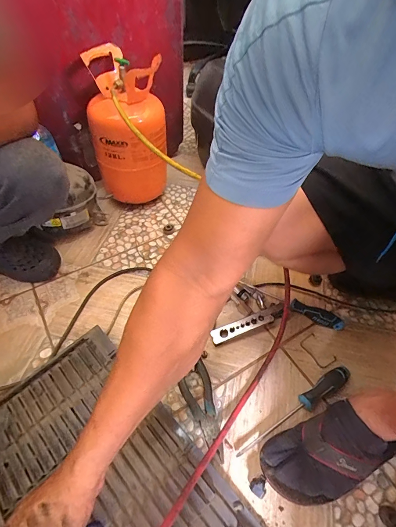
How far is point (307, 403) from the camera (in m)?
0.505
